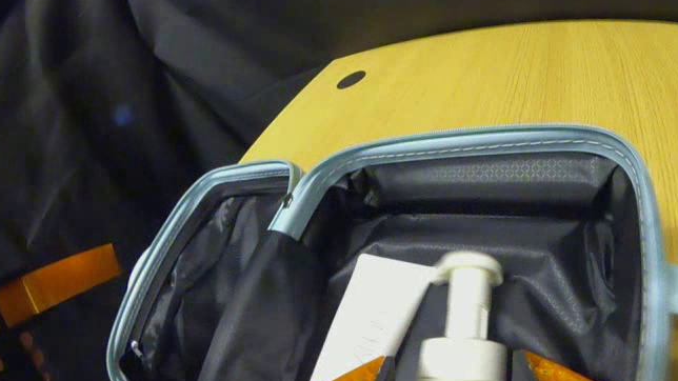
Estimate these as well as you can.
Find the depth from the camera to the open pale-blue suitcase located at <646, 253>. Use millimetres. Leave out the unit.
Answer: 91
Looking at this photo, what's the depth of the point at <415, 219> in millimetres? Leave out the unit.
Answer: 237
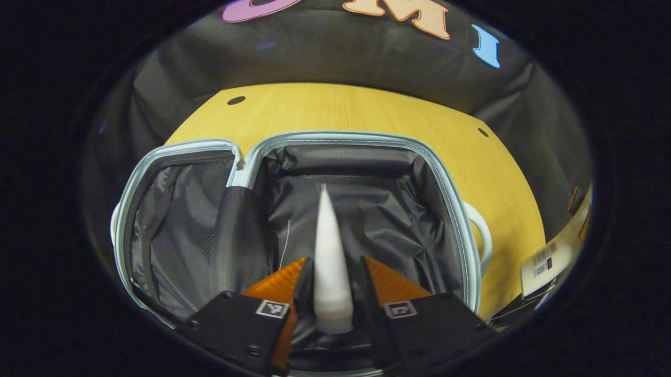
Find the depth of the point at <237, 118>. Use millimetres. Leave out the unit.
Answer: 323
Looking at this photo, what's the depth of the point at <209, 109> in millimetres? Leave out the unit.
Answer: 347
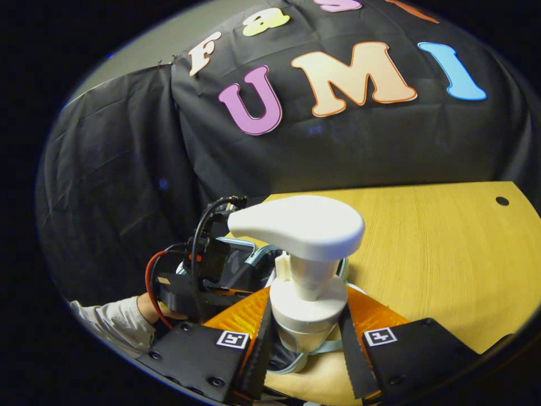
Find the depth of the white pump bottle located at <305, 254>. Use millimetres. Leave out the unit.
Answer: 68
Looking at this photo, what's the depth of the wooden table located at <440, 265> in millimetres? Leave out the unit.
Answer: 228
